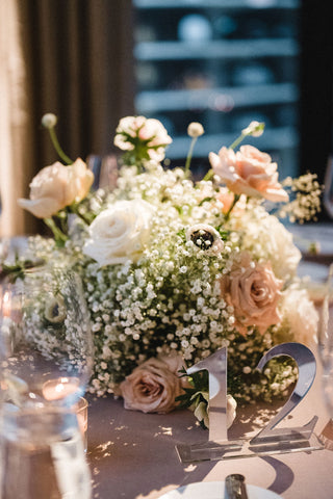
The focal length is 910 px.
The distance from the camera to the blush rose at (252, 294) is 77.6 cm.
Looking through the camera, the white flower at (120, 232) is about 79.5 cm away.
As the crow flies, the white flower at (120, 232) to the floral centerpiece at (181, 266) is 6.2 cm.
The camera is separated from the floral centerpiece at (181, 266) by 78.5 cm.
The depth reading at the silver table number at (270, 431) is 73.1 cm.
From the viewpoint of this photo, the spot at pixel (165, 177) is 87.0 cm away.
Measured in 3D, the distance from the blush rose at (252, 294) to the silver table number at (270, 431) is 11.8 cm.
